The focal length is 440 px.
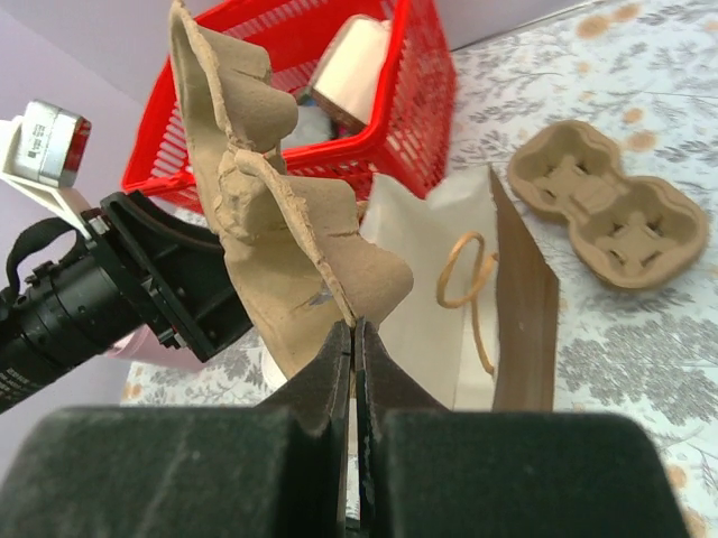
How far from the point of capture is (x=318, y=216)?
158mm

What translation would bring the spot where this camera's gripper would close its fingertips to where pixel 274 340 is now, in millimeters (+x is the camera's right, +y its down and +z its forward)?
(-39, 12, 60)

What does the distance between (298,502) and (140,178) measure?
2.339ft

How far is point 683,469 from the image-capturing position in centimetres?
40.2

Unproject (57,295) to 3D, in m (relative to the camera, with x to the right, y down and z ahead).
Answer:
(-0.175, 0.012, 0.253)

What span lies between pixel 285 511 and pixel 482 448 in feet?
0.057

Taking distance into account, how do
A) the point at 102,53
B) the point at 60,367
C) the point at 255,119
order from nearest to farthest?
the point at 255,119 < the point at 60,367 < the point at 102,53

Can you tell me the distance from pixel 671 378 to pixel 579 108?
1.150 feet

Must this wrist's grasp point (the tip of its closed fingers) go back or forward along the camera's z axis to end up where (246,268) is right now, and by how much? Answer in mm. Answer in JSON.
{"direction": "forward", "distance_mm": 71}

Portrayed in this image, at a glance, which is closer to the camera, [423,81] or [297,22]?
[423,81]

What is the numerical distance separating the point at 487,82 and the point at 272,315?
0.595m

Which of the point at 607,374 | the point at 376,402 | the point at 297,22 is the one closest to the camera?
the point at 376,402

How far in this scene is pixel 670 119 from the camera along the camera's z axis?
1.664 feet

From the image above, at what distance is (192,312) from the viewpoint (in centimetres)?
24.2

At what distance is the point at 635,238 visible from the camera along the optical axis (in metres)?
0.460

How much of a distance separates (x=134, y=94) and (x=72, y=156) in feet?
2.882

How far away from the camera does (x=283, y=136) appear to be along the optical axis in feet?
0.664

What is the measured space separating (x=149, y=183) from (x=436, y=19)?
0.442 meters

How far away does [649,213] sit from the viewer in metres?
0.450

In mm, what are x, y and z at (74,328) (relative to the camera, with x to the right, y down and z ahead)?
(-165, 32, 253)

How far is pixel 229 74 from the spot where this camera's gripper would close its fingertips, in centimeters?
12.1

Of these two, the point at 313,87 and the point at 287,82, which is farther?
the point at 287,82

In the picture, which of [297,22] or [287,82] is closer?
[297,22]

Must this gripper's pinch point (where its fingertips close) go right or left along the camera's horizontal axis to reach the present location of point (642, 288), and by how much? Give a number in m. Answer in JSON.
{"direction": "right", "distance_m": 0.269}

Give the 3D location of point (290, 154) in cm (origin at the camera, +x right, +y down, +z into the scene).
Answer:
(-7.2, -12.5, 45.9)

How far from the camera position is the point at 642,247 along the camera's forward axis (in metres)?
0.454

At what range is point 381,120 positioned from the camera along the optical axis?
41.6 cm
